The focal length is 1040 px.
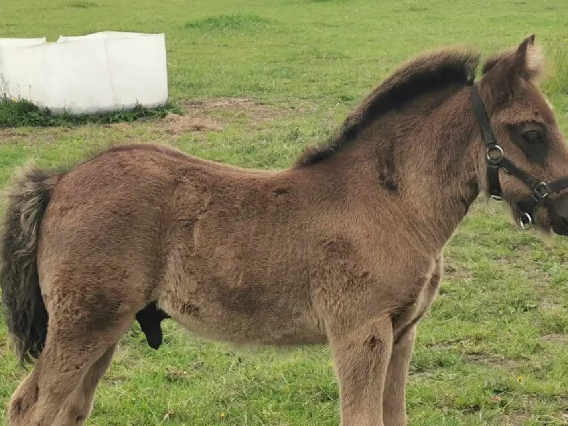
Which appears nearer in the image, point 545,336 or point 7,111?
point 545,336

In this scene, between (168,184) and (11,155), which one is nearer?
(168,184)

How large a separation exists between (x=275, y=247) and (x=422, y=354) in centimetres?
213

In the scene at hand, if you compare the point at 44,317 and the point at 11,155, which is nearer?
the point at 44,317

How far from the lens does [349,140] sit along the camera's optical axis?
3807 mm

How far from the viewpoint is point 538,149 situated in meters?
3.52

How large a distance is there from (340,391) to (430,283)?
524 millimetres

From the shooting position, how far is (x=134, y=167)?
3.66 metres

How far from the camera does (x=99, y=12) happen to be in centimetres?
2125

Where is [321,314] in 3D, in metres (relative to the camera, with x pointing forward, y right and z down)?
(3.55, 0.13, 0.35)

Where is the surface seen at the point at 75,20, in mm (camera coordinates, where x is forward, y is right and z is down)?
(19942, -3960, -3653)

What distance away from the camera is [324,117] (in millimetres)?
10998

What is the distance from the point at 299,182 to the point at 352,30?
14622 millimetres

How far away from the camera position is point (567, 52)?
40.4ft

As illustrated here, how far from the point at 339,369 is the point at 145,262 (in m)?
0.75

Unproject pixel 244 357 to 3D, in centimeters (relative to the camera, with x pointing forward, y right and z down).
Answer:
(547, -21, 76)

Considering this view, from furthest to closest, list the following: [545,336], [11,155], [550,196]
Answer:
[11,155]
[545,336]
[550,196]

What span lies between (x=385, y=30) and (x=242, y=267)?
14.6 m

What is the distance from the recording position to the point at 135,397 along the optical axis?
4989 mm

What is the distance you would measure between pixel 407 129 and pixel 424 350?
6.91ft

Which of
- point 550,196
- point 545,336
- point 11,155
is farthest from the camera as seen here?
point 11,155

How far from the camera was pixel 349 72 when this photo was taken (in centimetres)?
1378

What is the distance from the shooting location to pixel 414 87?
147 inches
